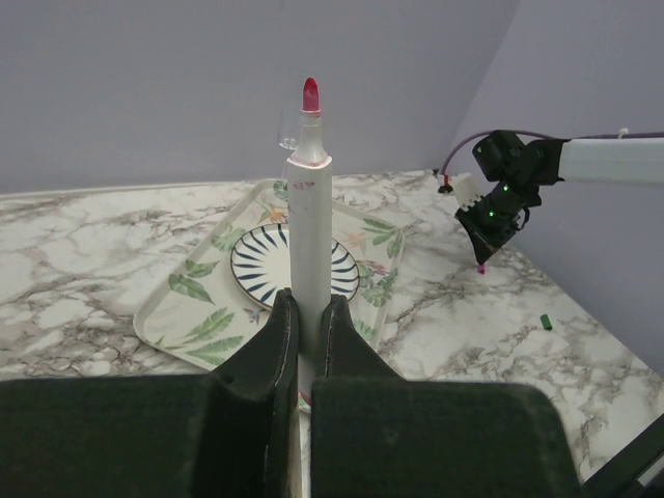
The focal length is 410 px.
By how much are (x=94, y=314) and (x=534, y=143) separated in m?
0.64

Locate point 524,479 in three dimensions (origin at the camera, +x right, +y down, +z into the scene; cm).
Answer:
(1.4, 1.7, 3.0)

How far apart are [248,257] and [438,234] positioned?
1.375 feet

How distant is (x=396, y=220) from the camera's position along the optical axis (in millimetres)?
854

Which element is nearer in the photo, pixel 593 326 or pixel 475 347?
pixel 475 347

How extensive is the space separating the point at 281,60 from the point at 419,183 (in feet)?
1.52

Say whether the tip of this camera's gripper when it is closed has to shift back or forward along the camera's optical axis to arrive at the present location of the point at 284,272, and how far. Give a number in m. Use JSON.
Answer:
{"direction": "forward", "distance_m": 0.479}

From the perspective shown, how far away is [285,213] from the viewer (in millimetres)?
761

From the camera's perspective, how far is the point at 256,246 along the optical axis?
0.66 m

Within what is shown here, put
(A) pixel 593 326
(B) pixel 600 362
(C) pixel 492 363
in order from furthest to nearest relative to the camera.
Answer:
(A) pixel 593 326 → (B) pixel 600 362 → (C) pixel 492 363

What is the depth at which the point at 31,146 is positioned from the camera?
0.61 metres

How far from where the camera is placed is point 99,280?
0.55 m

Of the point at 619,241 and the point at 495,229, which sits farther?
the point at 619,241

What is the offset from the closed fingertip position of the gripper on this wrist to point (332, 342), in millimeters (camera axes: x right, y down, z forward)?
(6, 3, -51)

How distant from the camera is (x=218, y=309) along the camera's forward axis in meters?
0.56

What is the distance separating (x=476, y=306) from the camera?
71.2 cm

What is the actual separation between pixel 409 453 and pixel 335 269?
63.2cm

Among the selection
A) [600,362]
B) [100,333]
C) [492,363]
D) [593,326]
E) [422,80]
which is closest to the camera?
[100,333]

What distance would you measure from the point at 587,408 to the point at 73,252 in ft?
2.58

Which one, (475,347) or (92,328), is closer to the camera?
(92,328)

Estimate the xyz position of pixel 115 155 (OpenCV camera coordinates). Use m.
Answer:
(-0.367, -0.165, 0.674)

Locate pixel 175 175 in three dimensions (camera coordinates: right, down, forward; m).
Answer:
(-0.295, -0.145, 0.750)

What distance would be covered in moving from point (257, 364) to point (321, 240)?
0.05 metres

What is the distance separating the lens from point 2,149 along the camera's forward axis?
591mm

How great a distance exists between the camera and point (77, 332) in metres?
0.48

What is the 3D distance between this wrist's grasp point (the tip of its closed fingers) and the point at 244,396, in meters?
0.11

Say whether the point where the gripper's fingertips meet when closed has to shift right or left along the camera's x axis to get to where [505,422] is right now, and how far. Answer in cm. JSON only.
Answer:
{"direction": "right", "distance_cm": 2.0}
